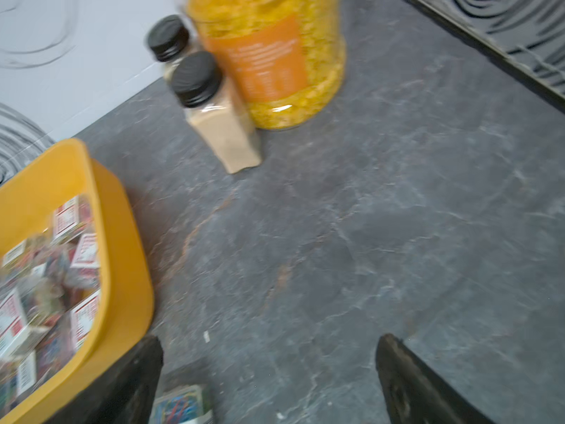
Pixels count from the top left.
Input: Guess how far the table seen at x=376, y=220 is from the lens.
Output: 21 cm
Input: Guess how far the spot at x=193, y=59 is from the lens.
Output: 18 cm
Input: Guess how far the spot at x=455, y=171 is from the lens.
Output: 20 cm
Input: Guess how far the spot at x=438, y=200 is from the lens.
Output: 20 cm
Input: Guess how far the spot at x=491, y=185 is from the lens.
Output: 19 cm
Input: Guess how far the spot at x=165, y=319 is from the lens.
Output: 23 cm
